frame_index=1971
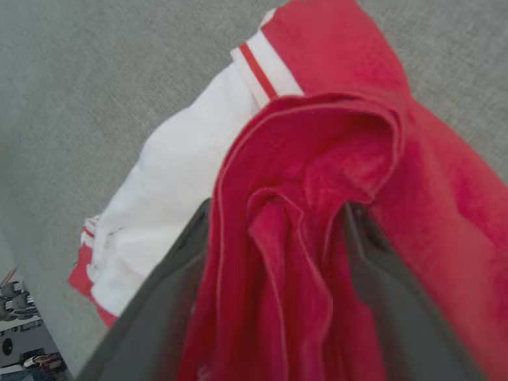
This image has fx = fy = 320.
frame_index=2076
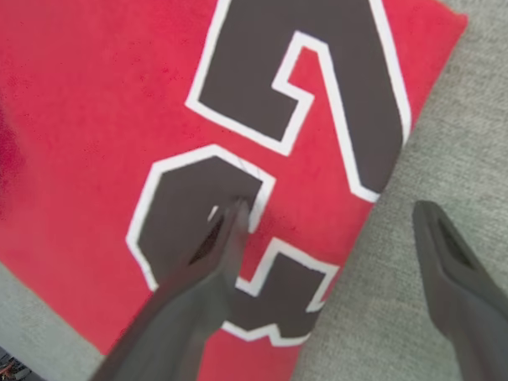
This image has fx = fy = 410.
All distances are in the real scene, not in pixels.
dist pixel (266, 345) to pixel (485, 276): 7.3 cm
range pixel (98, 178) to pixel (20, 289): 10.2 cm
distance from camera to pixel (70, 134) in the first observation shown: 21.5 cm
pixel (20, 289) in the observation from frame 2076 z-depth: 20.6 cm
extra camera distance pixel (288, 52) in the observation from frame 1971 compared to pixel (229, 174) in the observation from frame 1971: 2.7 cm
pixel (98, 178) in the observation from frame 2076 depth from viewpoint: 13.8 cm
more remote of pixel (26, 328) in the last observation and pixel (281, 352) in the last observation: pixel (26, 328) in the last observation
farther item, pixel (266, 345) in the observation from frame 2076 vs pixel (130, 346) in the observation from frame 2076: pixel (266, 345) in the observation from frame 2076
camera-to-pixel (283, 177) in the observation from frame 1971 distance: 10.8 cm
